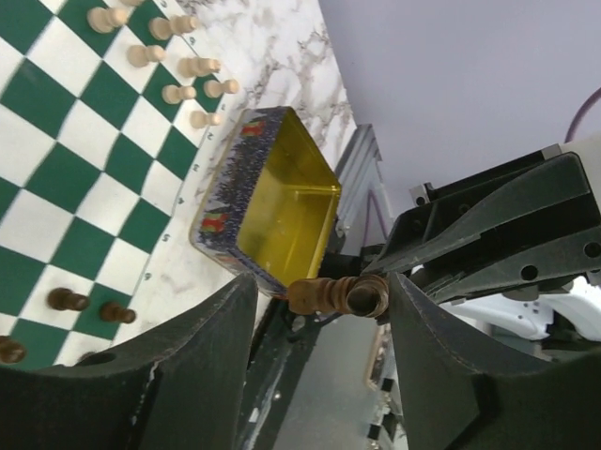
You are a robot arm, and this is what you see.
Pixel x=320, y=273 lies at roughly 59.0 centimeters from the camera.
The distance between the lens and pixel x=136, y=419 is 6.2 centimeters.
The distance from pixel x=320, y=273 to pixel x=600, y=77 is 49.2 centimeters.
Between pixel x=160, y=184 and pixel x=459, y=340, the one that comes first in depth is pixel x=459, y=340.
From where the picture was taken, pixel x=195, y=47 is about 39.0 centimeters away.
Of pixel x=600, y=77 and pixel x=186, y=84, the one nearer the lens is pixel x=186, y=84.
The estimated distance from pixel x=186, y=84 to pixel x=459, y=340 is 36.5 centimeters.
